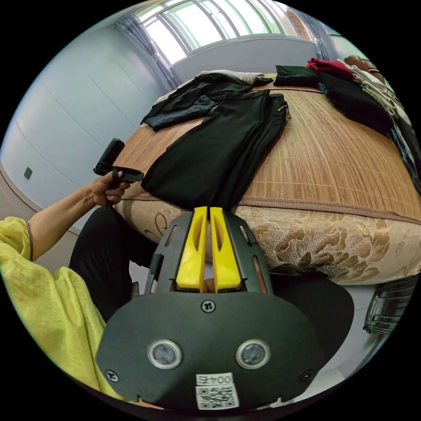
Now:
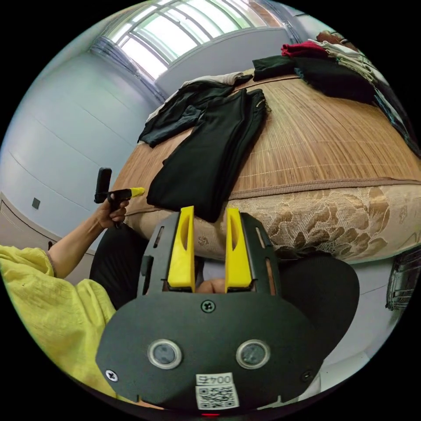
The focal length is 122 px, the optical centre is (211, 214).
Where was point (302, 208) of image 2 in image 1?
[315, 229]
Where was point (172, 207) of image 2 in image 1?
[170, 199]
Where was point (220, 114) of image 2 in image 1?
[238, 109]
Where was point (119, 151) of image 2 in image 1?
[120, 130]
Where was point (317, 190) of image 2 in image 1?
[332, 212]
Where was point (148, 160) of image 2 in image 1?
[149, 144]
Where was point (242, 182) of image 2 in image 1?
[255, 187]
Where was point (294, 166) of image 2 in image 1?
[313, 182]
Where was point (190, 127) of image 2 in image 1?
[201, 117]
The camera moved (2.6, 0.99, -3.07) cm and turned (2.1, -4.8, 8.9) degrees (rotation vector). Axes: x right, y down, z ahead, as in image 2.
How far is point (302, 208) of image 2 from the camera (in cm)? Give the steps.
Match in image 1: (315, 229)
Lens distortion: too large to triangulate
Depth ~ 15.5 cm
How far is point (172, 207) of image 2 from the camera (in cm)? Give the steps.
Match in image 1: (170, 199)
Lens distortion: small
Corrected for the turn = (170, 199) rotated by (-2.1, 4.8, -8.9) degrees = (180, 209)
Disparity in x = 180 - 172 = 8 px, too small to triangulate
Depth ~ 27.8 cm
